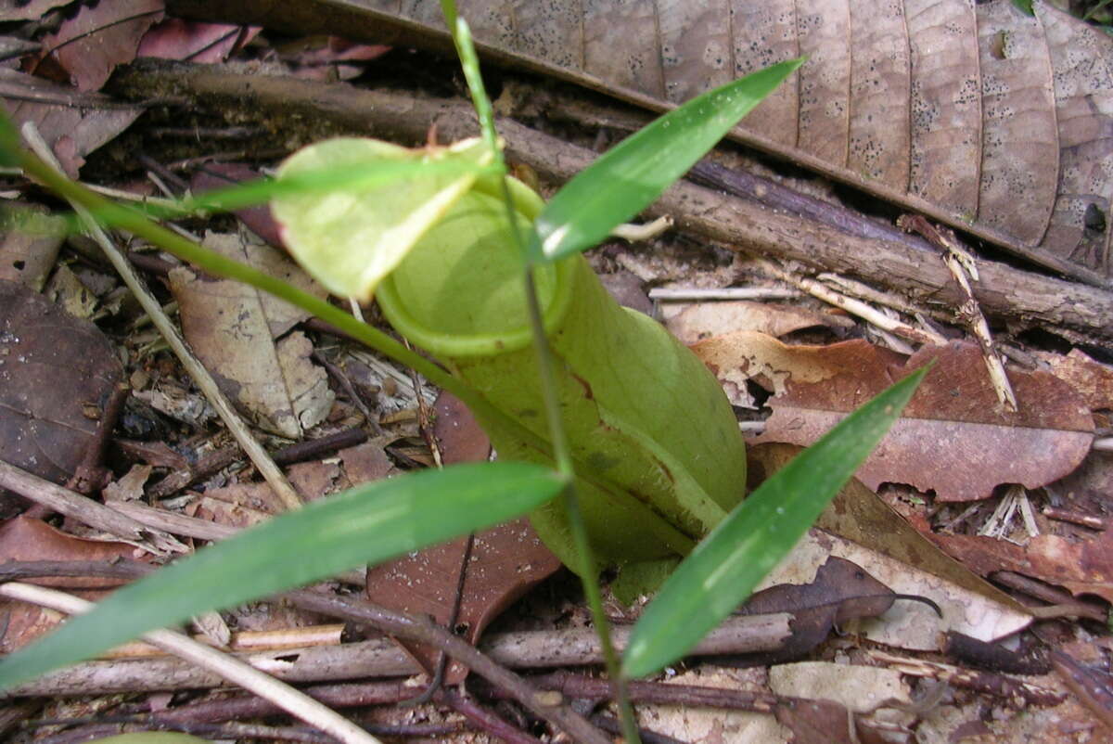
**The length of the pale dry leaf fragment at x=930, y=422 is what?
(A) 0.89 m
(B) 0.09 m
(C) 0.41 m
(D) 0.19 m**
B

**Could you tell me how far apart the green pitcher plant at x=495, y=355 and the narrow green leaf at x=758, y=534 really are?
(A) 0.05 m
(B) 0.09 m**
A

